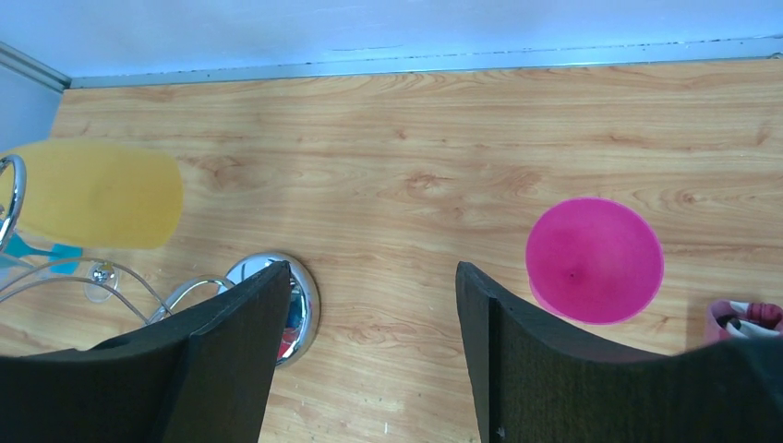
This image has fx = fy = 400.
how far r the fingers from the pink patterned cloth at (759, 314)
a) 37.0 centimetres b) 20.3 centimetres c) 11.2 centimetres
a) 37.0 centimetres
